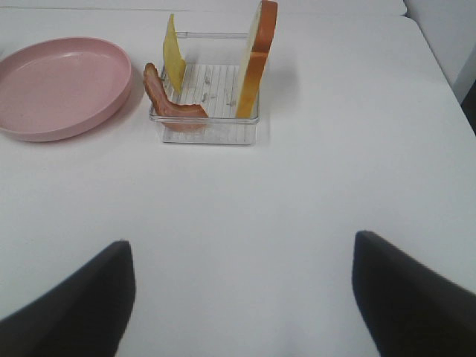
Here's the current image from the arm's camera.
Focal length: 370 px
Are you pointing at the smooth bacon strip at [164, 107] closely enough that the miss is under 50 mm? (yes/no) no
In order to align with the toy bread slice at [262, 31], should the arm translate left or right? right
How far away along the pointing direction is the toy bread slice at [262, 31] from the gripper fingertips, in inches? 13.1 in
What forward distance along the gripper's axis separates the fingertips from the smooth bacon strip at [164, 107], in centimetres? 34.5 cm
